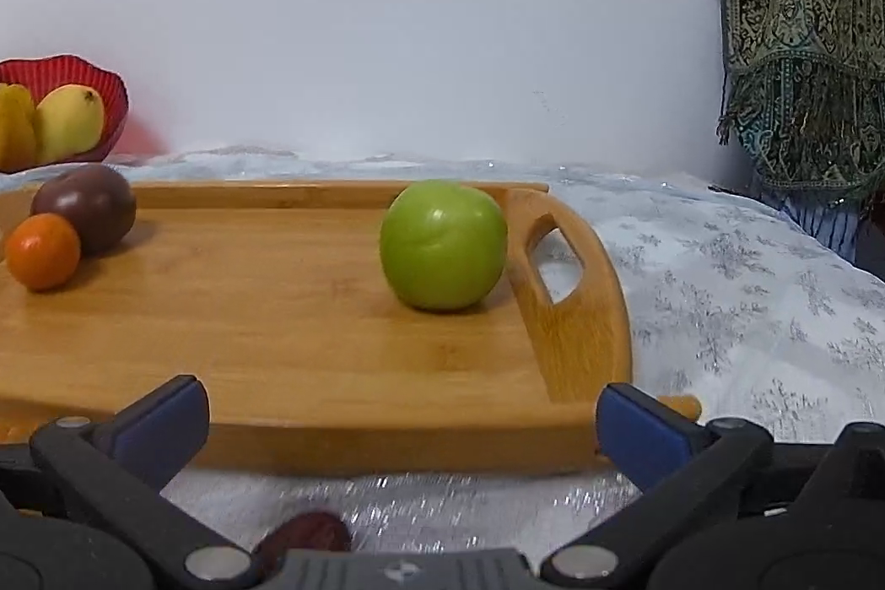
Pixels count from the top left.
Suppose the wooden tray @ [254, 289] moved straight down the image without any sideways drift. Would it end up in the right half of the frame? no
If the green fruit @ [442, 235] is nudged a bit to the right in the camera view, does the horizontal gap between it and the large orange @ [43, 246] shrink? no
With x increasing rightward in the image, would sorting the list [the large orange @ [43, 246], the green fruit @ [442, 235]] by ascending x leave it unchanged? yes
